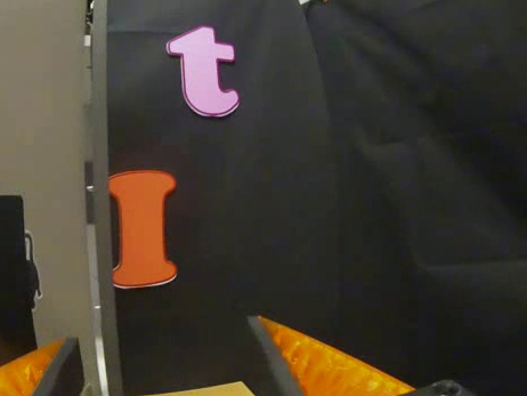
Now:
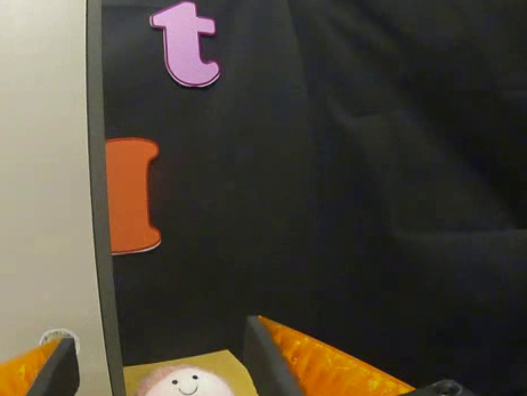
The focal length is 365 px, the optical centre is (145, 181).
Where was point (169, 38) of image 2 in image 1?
[187, 65]
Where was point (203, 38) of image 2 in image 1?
[222, 65]
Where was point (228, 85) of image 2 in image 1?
[248, 113]
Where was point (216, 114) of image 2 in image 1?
[234, 145]
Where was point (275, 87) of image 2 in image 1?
[295, 114]
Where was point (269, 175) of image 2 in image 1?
[289, 206]
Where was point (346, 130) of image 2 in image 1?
[368, 159]
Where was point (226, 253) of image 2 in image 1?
[243, 288]
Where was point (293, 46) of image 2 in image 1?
[314, 71]
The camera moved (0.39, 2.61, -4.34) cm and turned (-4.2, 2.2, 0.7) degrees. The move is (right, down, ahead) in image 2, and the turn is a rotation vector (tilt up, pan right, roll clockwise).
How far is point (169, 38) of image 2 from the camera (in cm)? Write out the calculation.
In image 1: (187, 65)
Lens distortion: too large to triangulate
Estimated depth ≈ 99.4 cm
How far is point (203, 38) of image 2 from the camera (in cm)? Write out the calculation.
In image 1: (222, 65)
Lens distortion: too large to triangulate
Estimated depth ≈ 102.2 cm
